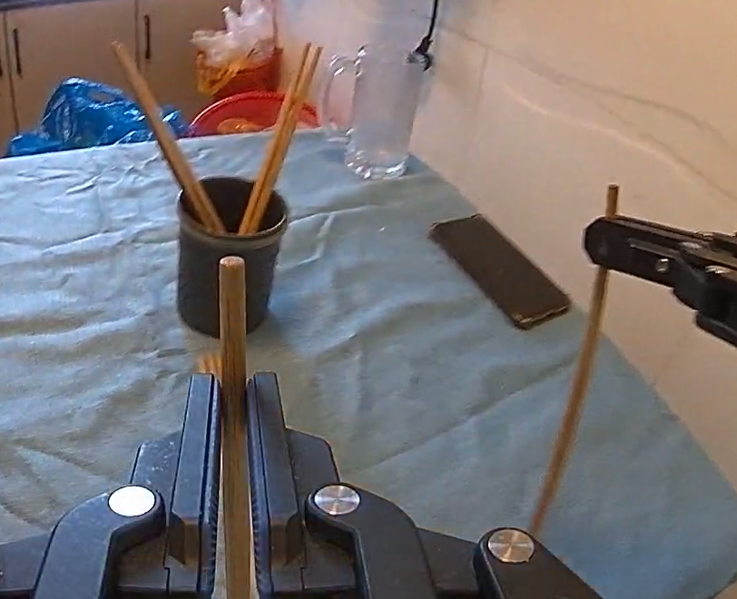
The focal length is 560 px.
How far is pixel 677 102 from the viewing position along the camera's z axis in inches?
20.51

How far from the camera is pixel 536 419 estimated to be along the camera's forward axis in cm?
42.6

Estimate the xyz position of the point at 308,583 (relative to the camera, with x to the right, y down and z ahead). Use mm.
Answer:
(-6, 38, 68)

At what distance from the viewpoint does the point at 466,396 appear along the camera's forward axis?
0.433 meters

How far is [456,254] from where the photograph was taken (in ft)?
1.885

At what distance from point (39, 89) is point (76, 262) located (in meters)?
1.145

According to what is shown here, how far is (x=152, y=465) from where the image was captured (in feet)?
0.283

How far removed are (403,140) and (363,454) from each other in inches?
16.83

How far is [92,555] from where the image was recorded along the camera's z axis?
6.0 cm

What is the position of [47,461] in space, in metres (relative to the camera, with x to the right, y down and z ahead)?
(-0.196, 0.109, 0.301)

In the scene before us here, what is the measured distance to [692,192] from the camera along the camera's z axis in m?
0.536

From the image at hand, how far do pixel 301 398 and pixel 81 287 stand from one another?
0.700 ft

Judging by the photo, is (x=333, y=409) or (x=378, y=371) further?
(x=378, y=371)

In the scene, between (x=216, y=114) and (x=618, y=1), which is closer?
(x=618, y=1)

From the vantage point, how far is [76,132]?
89.3 centimetres

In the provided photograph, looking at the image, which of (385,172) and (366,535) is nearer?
(366,535)

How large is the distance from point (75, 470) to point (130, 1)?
1376mm
